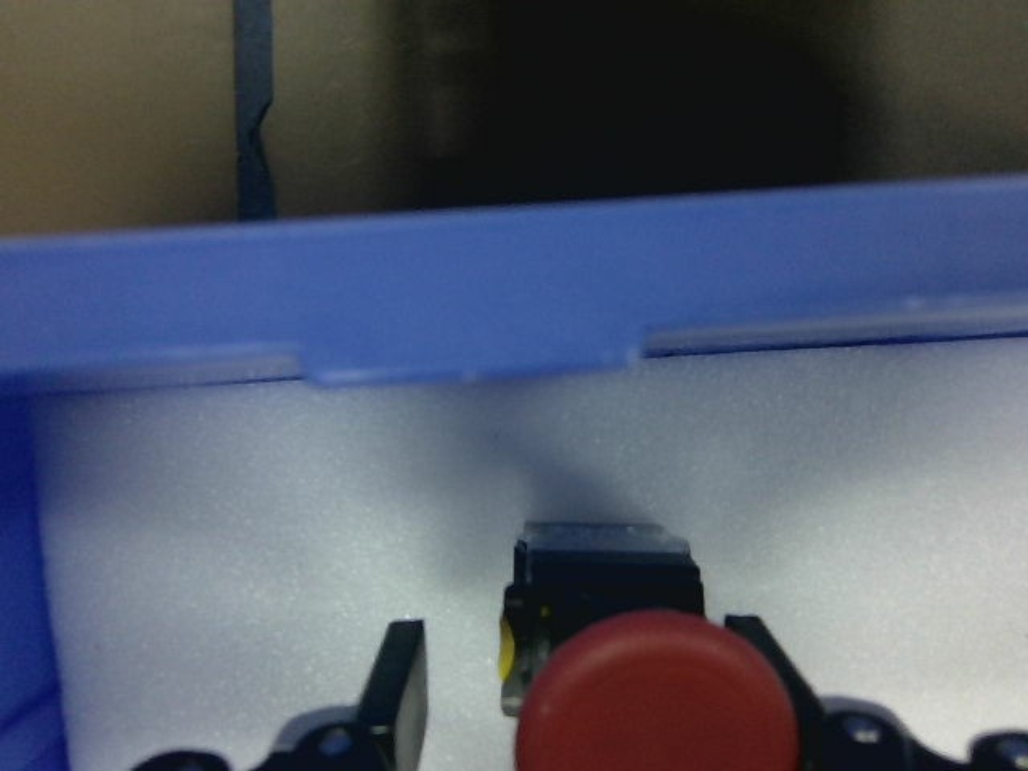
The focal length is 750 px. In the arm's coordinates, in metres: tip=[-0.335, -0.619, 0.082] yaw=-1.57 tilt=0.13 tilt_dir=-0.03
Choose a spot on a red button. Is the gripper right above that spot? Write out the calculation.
Red button: pixel (651, 689)
Spot straight below the gripper: (572, 654)
Gap right in the image ~ 0.010 m
Gap up in the image ~ 0.007 m (measured parallel to the ground, though from here the point appears below the landing spot)
Image right, in the arm's axes = (cos(yaw), sin(yaw)) = (cos(-1.57), sin(-1.57)) = (0.001, -1.000)
Image up, in the arm's axes = (-sin(yaw), cos(yaw)) = (1.000, 0.001)
Move = gap right * image right + gap up * image up = 0.010 * (0.001, -1.000) + 0.007 * (1.000, 0.001) = (0.007, -0.010) m
Target = tip + move = (-0.335, -0.619) + (0.007, -0.010) = (-0.328, -0.629) m
Distance to move = sqrt(0.007**2 + (-0.010)**2) = 0.012 m
Lined up (within 0.02 m)? 0.012 < 0.02, so yes
